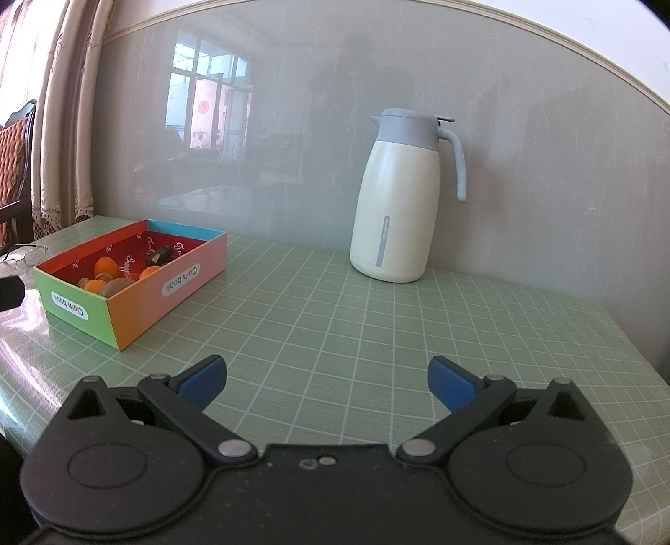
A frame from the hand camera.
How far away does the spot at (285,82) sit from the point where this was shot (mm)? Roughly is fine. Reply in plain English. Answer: Looks like 507 millimeters.
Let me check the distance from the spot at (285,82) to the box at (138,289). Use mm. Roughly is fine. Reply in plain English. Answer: They're about 475 millimeters apart.
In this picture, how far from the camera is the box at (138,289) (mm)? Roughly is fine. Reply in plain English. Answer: The box at (138,289) sits about 261 millimeters away.
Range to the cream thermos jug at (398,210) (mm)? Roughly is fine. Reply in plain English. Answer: The cream thermos jug at (398,210) sits about 429 millimeters away.
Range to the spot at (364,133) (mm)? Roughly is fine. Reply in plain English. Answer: Estimated at 518 millimeters.
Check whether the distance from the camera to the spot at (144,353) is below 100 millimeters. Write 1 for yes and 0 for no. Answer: 0
